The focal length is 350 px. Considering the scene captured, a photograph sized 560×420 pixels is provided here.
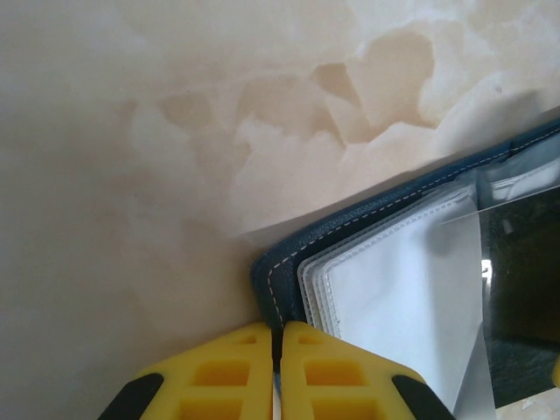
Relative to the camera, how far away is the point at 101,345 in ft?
0.24

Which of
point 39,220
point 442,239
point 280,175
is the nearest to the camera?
point 39,220

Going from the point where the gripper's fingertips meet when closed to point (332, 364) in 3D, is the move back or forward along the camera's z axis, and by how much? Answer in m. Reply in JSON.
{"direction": "back", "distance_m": 0.023}

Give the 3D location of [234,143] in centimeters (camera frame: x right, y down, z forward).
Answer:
(-0.9, -1.5, 7.5)

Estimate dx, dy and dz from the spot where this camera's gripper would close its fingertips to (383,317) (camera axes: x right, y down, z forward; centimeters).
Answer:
(3.1, -0.4, 0.6)

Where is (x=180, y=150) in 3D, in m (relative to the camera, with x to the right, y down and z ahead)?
(-0.019, -0.013, 0.070)

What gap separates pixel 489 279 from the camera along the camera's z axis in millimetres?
122

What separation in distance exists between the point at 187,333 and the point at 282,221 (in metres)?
0.04

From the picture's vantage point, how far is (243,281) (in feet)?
0.28

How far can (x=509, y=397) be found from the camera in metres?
0.15

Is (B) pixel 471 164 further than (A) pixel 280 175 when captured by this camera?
Yes

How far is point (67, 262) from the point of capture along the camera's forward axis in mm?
66

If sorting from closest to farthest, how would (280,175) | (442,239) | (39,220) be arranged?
(39,220) → (280,175) → (442,239)

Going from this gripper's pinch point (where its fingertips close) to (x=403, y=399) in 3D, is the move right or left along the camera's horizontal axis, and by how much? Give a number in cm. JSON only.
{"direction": "right", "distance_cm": 2.1}

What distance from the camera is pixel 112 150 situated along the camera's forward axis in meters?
0.07

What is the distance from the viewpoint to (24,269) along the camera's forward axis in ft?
0.21

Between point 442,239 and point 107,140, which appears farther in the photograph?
point 442,239

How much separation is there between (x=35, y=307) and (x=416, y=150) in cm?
10.2

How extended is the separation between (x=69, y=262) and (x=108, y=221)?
11 millimetres

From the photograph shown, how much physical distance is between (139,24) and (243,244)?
0.05 meters

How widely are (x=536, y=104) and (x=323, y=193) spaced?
0.10 m

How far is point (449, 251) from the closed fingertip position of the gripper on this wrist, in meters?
0.06

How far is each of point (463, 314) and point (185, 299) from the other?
0.10 meters

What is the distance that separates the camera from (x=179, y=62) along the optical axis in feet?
0.22

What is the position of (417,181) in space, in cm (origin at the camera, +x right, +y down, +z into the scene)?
(4.3, -0.9, 10.3)

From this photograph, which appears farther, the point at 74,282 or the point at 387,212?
the point at 387,212

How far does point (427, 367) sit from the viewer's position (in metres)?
0.12
